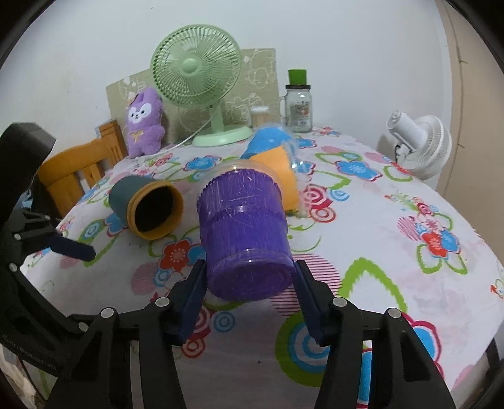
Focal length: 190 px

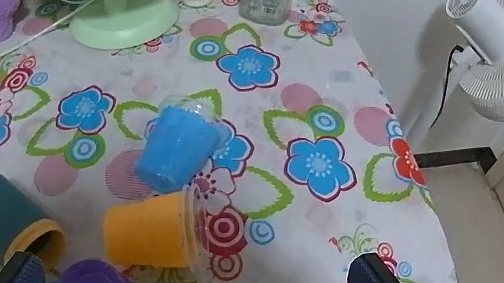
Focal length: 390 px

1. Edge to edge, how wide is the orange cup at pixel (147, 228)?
5.8 cm.
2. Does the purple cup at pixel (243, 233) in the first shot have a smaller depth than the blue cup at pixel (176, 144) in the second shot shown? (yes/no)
Yes.
